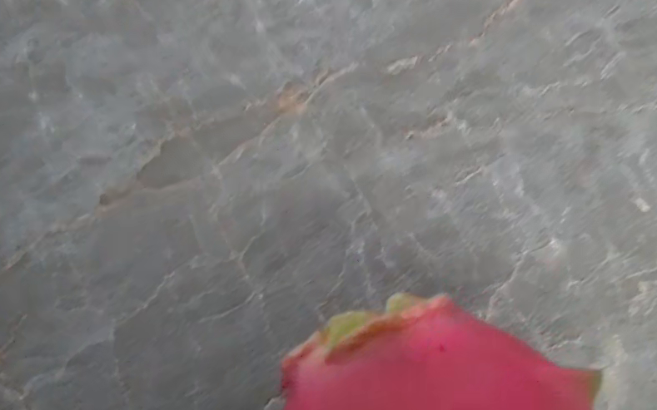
1. Could you check if pixel x=186, y=238 is closer to the camera than 51 cm?
Options: No | Yes
Yes
2. From pixel x=186, y=238, how far is pixel x=334, y=193?
Options: 3.2 cm | 2.0 cm | 5.1 cm
5.1 cm
3. How distant is pixel x=605, y=293 from pixel x=218, y=249?
Options: 6.4 cm | 13.5 cm
13.5 cm
4. If you measured from the camera, would pixel x=605, y=293 or pixel x=435, y=114 be closer?
Options: pixel x=435, y=114 | pixel x=605, y=293
pixel x=605, y=293
5. What is the distance between the camera and pixel x=272, y=37?
Options: 45.6 cm | 23.1 cm
23.1 cm
